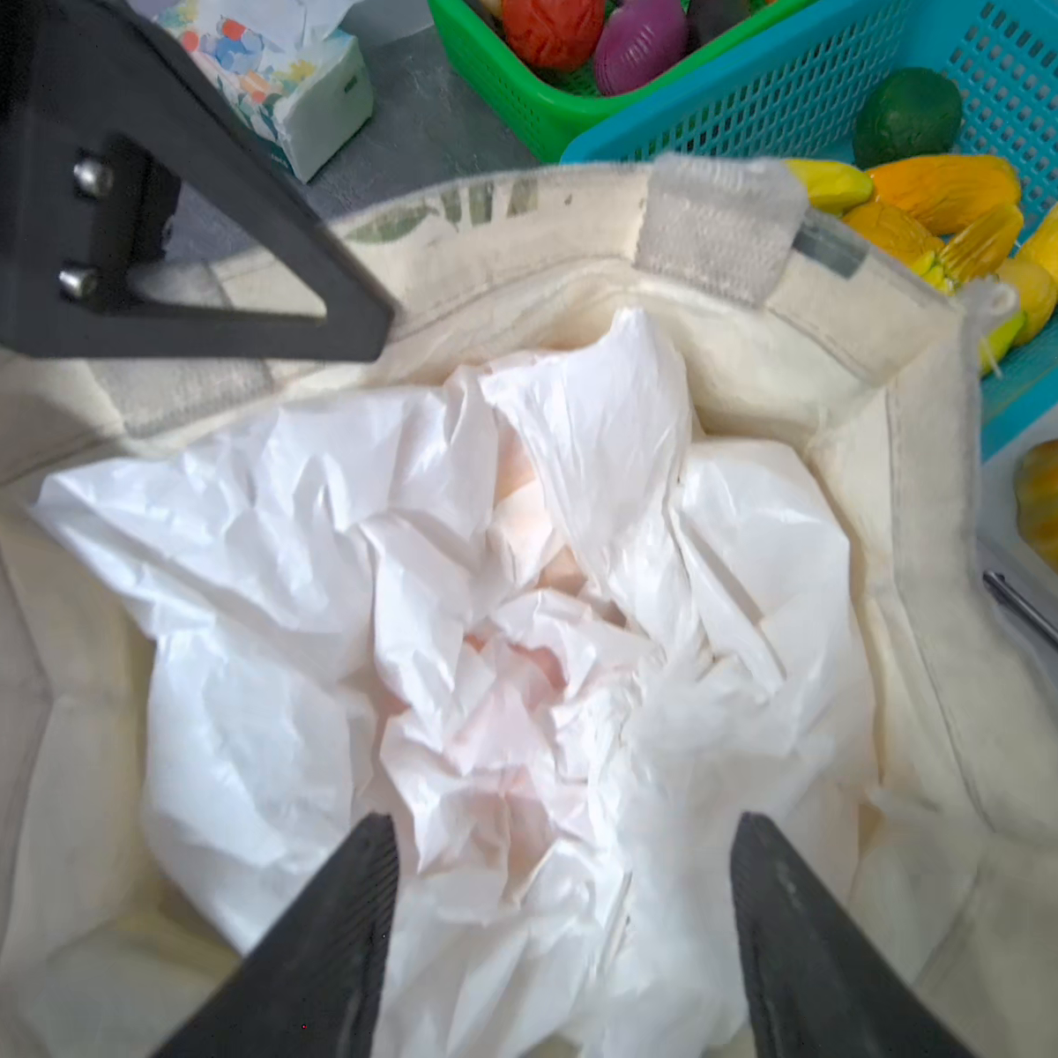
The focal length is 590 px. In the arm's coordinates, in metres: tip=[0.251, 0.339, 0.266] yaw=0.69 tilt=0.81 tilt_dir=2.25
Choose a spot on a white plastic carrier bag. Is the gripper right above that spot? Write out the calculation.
White plastic carrier bag: pixel (349, 549)
Where the gripper would land: (552, 793)
Error right in the picture ≈ -0.054 m
Error up in the picture ≈ 0.060 m
Picture right, in the arm's axes = (cos(yaw), sin(yaw)) = (cos(0.69), sin(0.69)) = (0.771, 0.637)
Picture up, in the arm's axes = (-sin(yaw), cos(yaw)) = (-0.637, 0.771)
Move = error right × picture right + error up × picture up = -0.054 × (0.771, 0.637) + 0.060 × (-0.637, 0.771) = (-0.080, 0.012) m
Target = tip + move = (0.251, 0.339) + (-0.080, 0.012) = (0.171, 0.351) m
Distance to move = √((-0.080)² + 0.012²) = 0.081 m
Lined up (within 0.02 m)? 0.081 ≥ 0.02, so no
